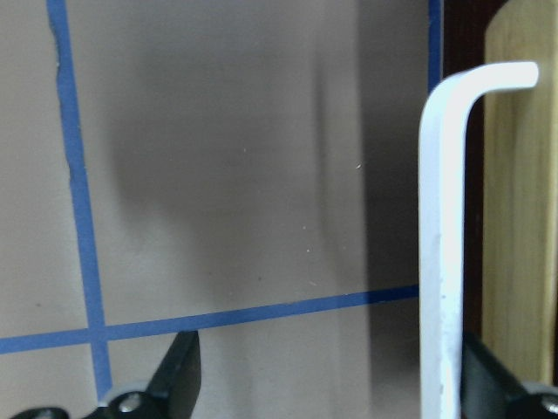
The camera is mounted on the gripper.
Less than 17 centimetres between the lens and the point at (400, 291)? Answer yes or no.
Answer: No
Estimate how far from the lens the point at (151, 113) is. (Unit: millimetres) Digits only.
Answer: 255
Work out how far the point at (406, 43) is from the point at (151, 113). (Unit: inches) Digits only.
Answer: 7.1
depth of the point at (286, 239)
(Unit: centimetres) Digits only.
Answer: 29.0
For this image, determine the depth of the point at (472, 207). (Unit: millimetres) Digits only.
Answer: 190
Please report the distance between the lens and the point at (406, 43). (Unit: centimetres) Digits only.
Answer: 28.5
